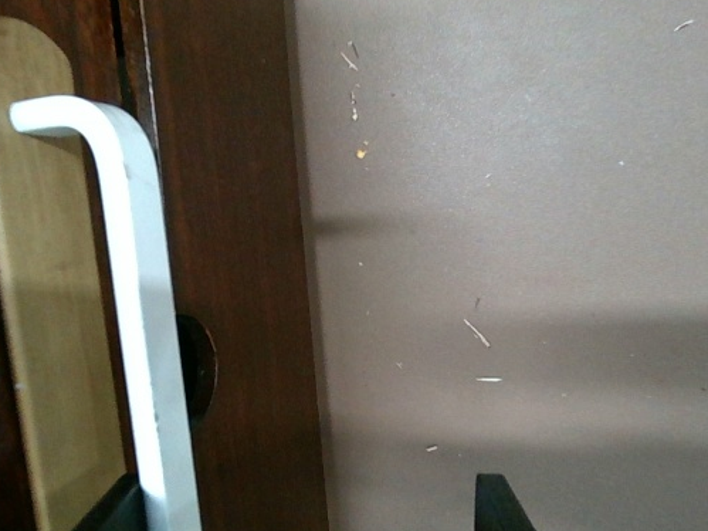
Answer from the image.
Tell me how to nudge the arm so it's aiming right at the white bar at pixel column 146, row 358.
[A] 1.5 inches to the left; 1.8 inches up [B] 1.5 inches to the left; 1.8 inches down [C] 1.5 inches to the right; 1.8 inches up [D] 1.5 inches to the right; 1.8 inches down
A
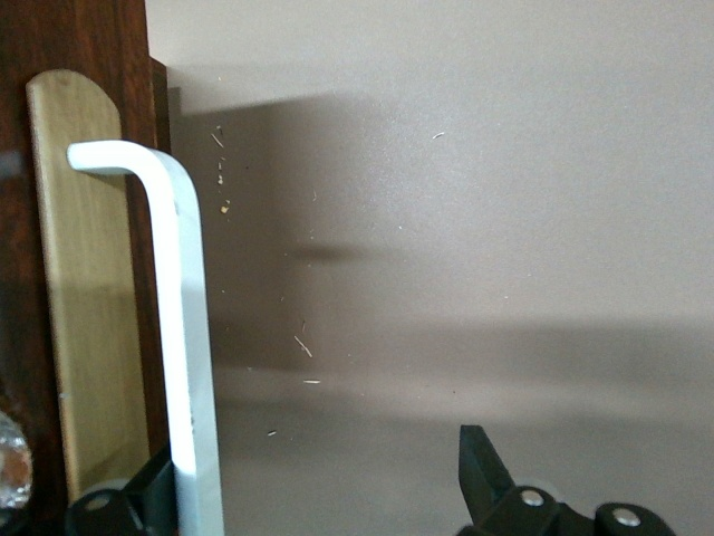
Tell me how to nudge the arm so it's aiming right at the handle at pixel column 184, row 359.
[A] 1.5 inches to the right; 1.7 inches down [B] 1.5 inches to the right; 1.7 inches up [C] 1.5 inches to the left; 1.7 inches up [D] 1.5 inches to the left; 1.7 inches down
C
